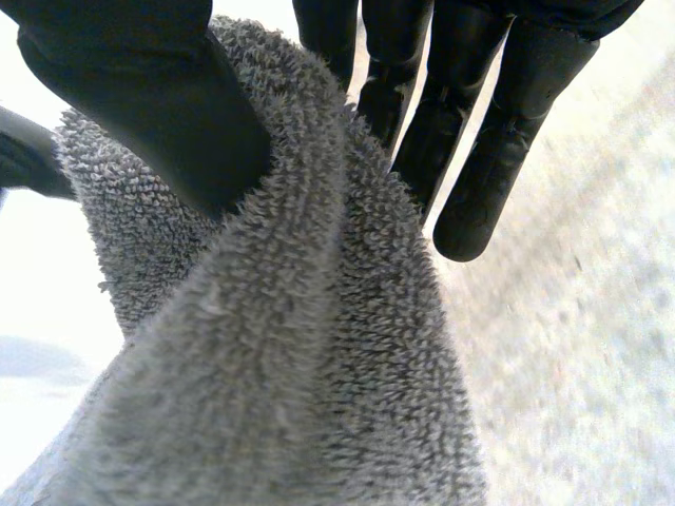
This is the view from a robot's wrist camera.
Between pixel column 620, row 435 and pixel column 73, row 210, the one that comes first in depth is pixel column 620, row 435.
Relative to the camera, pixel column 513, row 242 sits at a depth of 63.3 cm.
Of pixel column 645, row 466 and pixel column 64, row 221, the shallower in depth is pixel column 645, row 466.
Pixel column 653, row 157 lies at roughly 55.7 cm from the camera.
